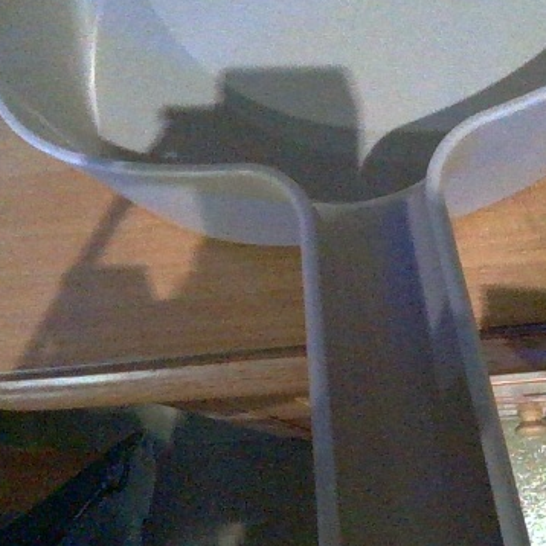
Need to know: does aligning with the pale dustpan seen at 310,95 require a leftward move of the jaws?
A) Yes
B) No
A
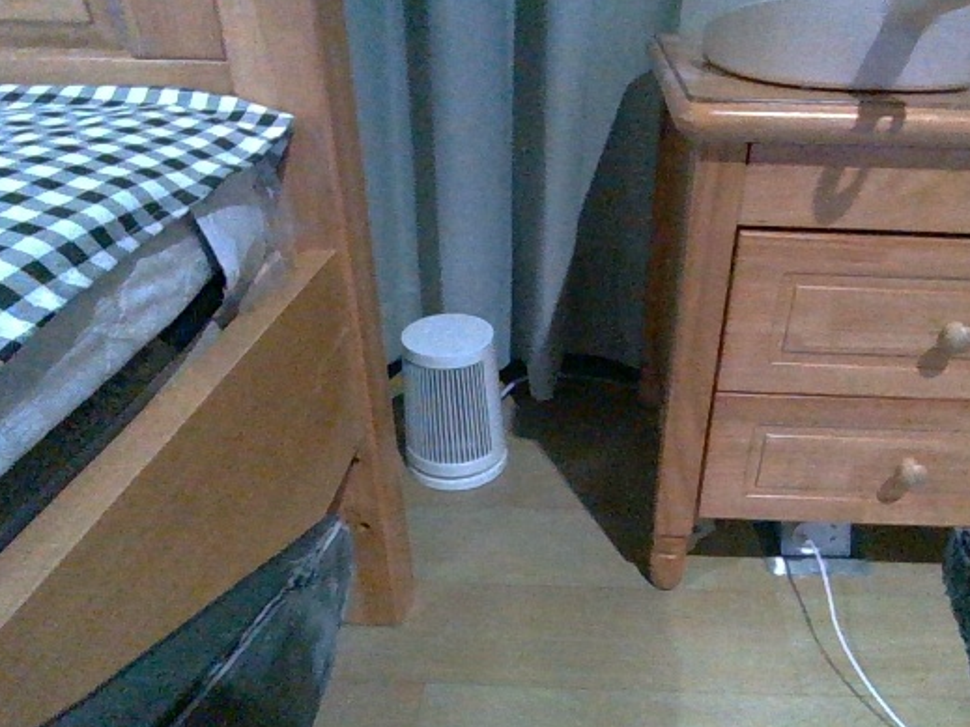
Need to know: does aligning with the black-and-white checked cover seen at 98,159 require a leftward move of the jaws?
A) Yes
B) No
A
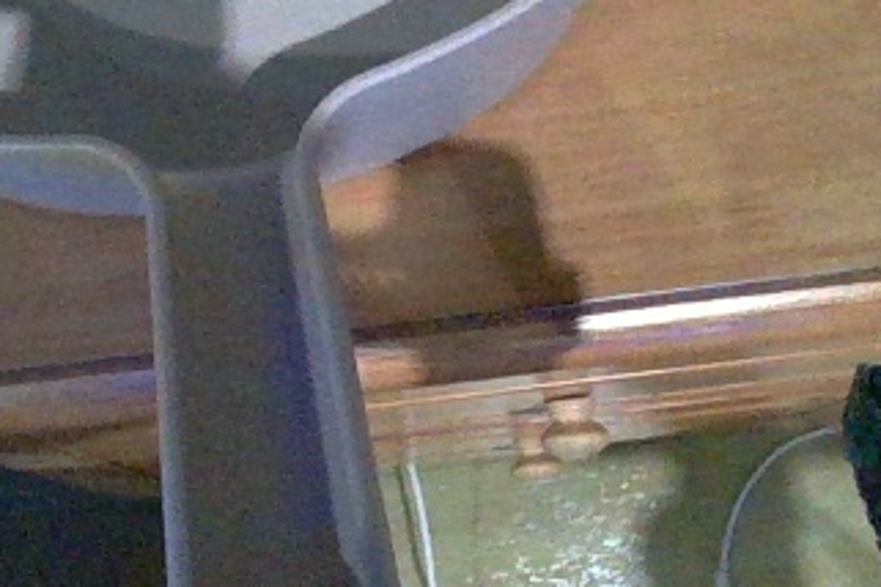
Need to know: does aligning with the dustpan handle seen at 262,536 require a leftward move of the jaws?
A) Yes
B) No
A
